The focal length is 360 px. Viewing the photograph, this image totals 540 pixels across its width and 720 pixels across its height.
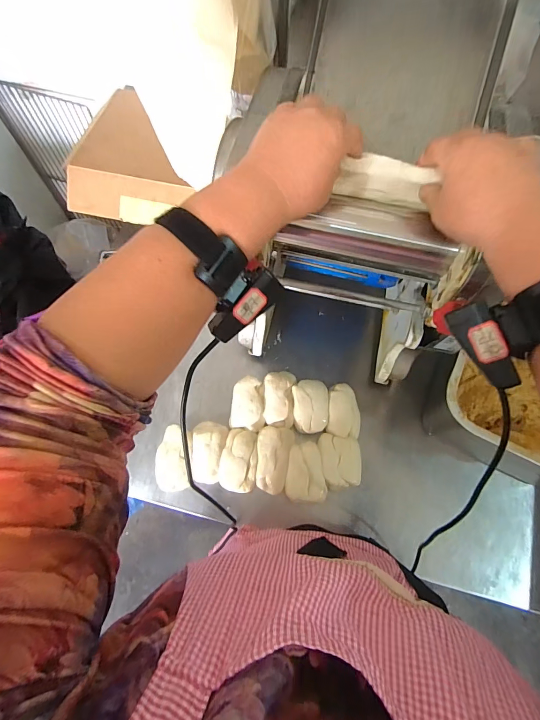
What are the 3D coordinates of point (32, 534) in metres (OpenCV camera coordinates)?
(-0.114, 0.084, 0.171)

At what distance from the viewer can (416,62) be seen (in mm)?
376

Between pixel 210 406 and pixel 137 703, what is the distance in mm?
454

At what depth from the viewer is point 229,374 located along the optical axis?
62.6 centimetres

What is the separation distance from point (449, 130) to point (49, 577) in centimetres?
49.9

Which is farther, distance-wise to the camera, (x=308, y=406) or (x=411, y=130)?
(x=308, y=406)

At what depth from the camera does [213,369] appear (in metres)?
0.631

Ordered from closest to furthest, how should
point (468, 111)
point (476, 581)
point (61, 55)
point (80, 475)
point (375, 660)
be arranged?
point (80, 475) < point (375, 660) < point (468, 111) < point (476, 581) < point (61, 55)

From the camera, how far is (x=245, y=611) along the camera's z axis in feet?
0.803

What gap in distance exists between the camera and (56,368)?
199mm

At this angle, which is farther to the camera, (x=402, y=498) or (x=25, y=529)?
(x=402, y=498)

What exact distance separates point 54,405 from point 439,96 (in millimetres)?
462

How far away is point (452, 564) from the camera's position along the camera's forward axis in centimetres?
54.0

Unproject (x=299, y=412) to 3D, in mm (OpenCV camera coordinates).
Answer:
(47, 85, 576)

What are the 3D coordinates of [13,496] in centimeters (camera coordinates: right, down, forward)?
(-12.6, 6.7, 17.5)

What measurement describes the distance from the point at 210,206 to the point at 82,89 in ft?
2.951

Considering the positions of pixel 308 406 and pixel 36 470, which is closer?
pixel 36 470

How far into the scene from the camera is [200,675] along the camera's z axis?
0.195m

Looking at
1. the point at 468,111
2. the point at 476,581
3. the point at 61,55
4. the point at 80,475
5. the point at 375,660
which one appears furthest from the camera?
the point at 61,55

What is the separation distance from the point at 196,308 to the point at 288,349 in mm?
424

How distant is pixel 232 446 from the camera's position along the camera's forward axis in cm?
55.3

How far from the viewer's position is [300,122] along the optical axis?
0.871 feet

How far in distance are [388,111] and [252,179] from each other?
0.239m
